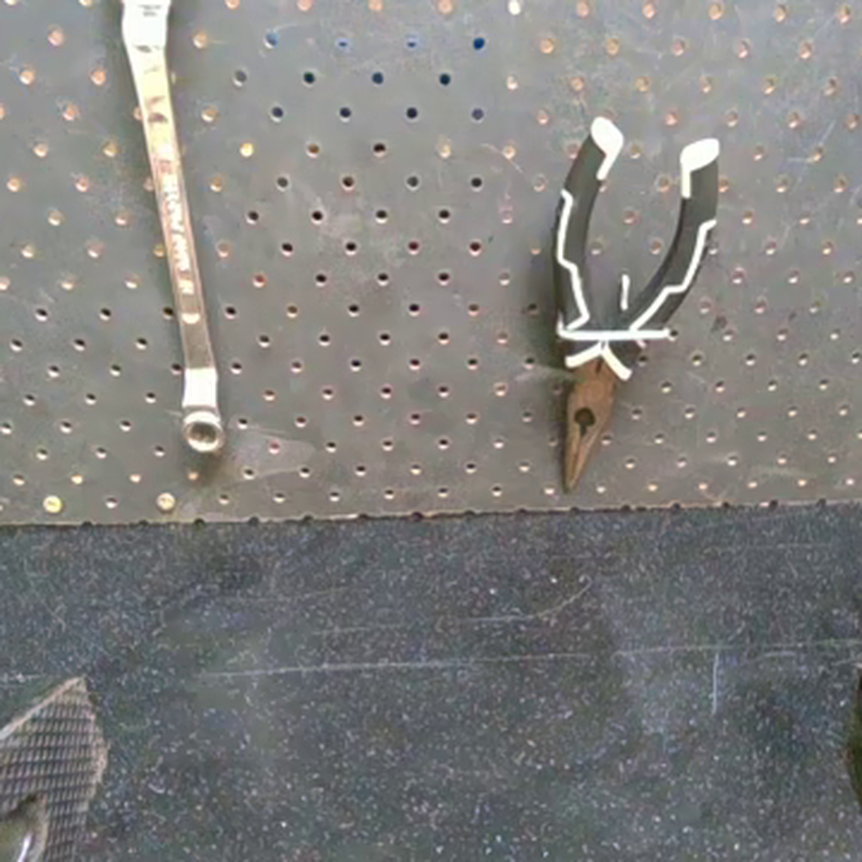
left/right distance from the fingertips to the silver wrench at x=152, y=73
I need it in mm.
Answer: left: 120
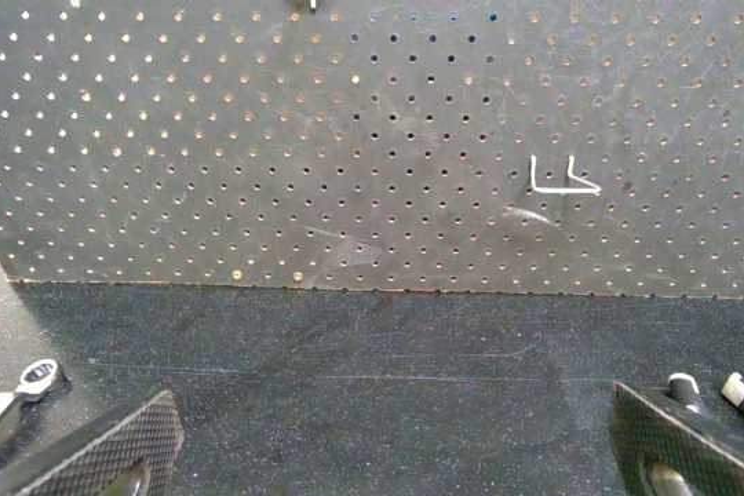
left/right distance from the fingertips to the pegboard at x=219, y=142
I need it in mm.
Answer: left: 137
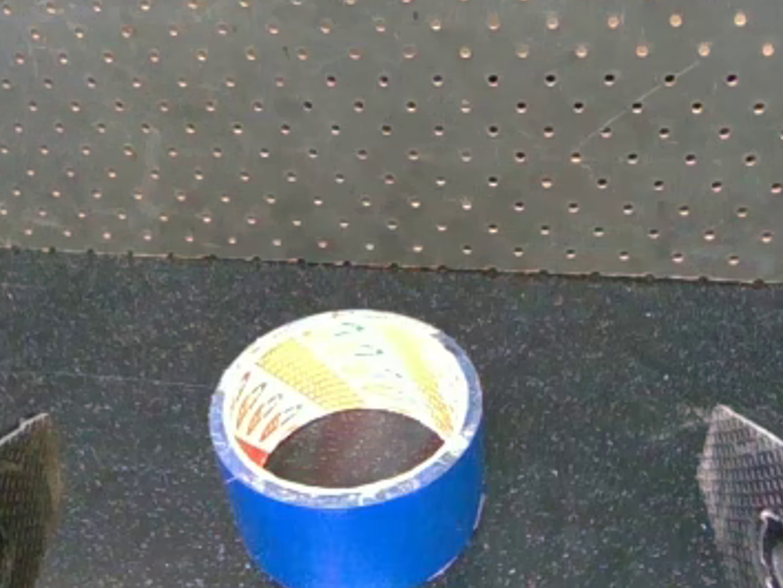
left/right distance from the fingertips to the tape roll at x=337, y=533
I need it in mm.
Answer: left: 14
